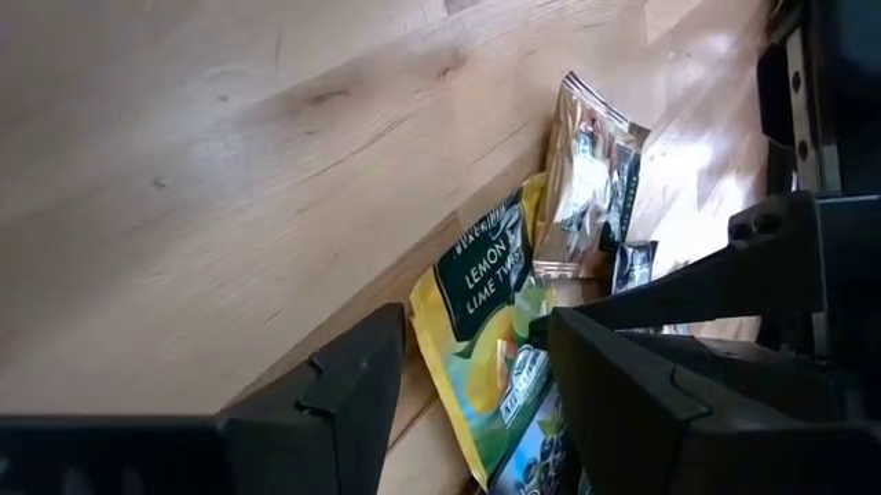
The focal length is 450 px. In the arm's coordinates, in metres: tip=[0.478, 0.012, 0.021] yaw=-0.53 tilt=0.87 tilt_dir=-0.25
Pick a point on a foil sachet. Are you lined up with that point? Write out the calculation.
Foil sachet: pixel (591, 165)
Spot straight below the gripper: (457, 322)
Error right in the image ≈ 0.058 m
Error up in the image ≈ 0.042 m
Image right, in the arm's axes = (cos(yaw), sin(yaw)) = (cos(-0.53), sin(-0.53)) = (0.863, -0.506)
Image up, in the arm's axes = (-sin(yaw), cos(yaw)) = (0.506, 0.863)
Move = error right × image right + error up × image up = 0.058 × (0.863, -0.506) + 0.042 × (0.506, 0.863) = (0.071, 0.007) m
Target = tip + move = (0.478, 0.012) + (0.071, 0.007) = (0.549, 0.019) m
Distance to move = √(0.071² + 0.007²) = 0.071 m
Lined up (within 0.02 m)? 0.071 ≥ 0.02, so no
